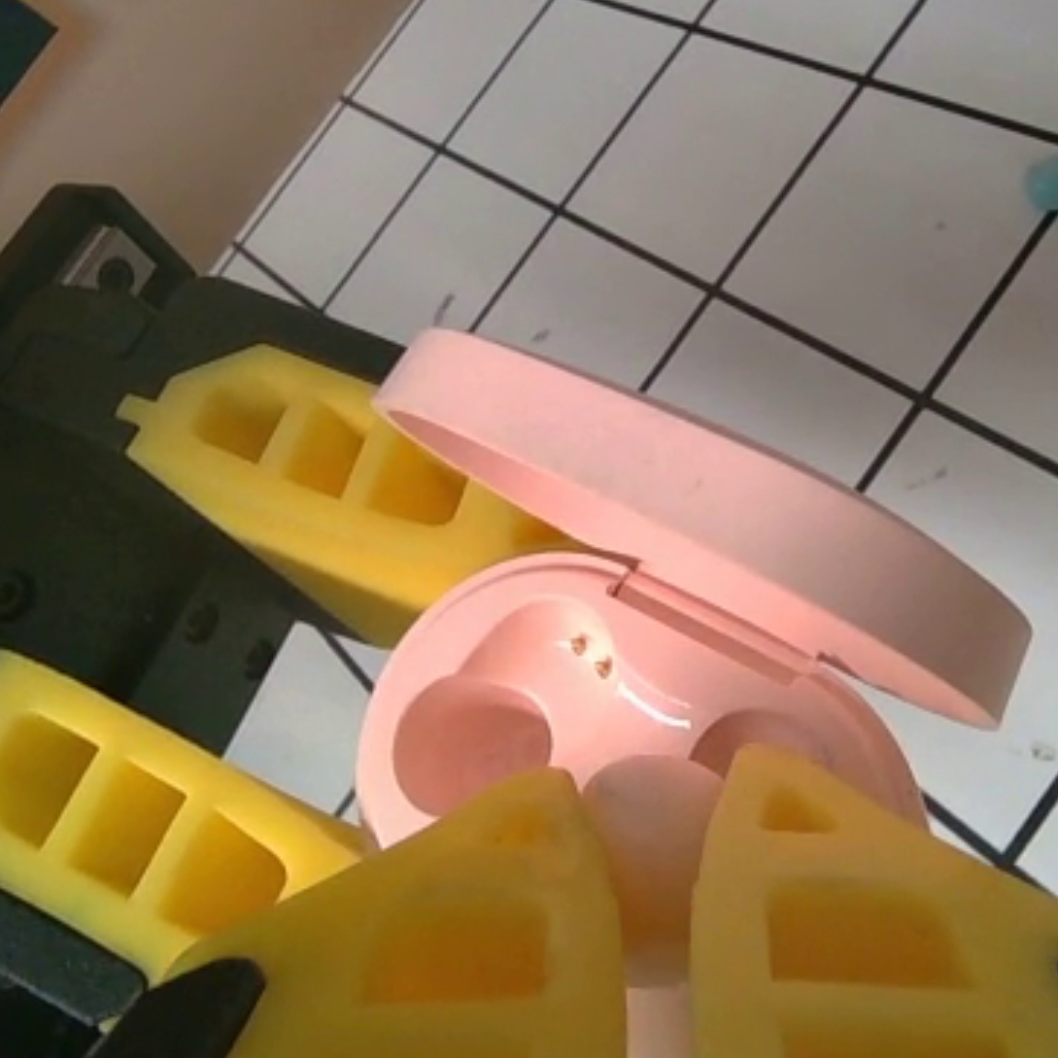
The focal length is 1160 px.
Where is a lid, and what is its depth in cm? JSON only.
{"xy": [703, 508], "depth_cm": 8.3}
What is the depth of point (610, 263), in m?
0.472
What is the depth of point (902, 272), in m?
0.396
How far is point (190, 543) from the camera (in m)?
0.165
